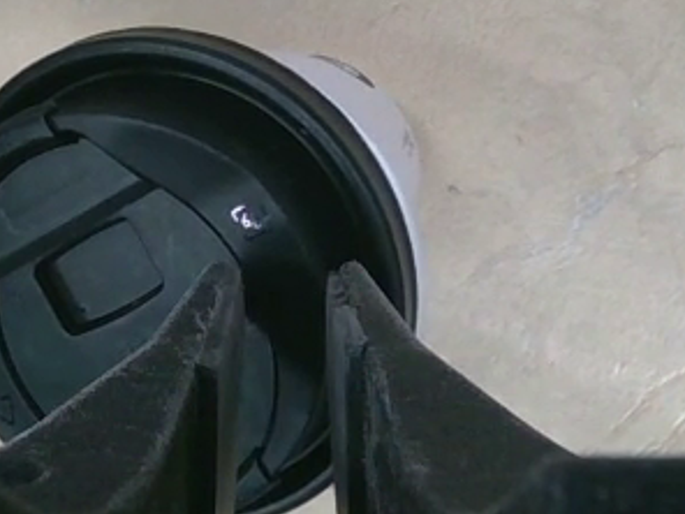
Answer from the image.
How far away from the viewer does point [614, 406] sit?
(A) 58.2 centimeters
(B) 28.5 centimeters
B
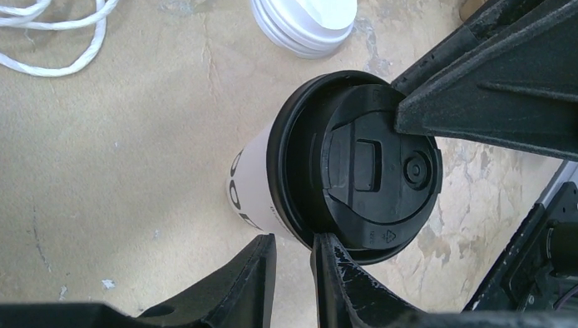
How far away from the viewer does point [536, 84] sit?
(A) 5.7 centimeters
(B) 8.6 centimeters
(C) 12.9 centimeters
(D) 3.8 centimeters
C
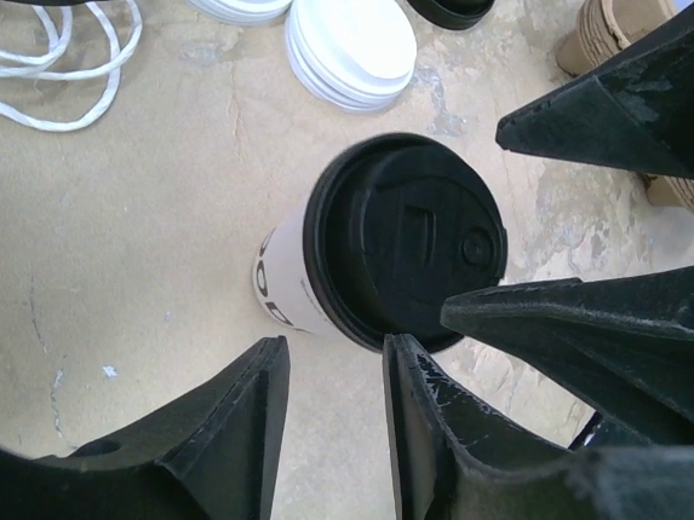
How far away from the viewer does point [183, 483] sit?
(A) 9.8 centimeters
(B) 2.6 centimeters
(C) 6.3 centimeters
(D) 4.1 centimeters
C
